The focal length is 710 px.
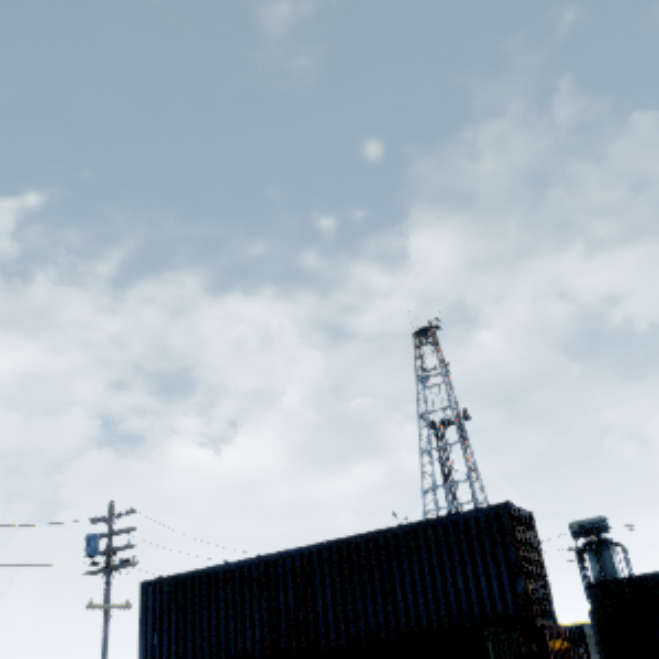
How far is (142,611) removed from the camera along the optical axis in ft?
74.8

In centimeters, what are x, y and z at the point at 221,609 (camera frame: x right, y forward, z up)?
(-305, 2152, -852)

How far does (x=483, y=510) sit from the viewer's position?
1869 cm

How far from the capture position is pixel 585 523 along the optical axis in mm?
32669

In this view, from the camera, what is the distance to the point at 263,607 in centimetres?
2088

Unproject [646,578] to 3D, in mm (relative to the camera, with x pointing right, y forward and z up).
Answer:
(2430, 5278, -1954)

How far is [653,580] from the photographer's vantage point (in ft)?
17.2

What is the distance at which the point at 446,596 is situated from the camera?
18.5 metres

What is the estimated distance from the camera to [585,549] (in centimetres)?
3418

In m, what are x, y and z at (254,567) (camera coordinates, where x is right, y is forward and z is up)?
(-2.09, 21.46, -7.30)

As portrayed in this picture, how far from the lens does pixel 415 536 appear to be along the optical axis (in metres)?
19.4

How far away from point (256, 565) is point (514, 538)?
7841 mm

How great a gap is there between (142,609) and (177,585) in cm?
140

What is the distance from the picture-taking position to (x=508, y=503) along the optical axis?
18.4m
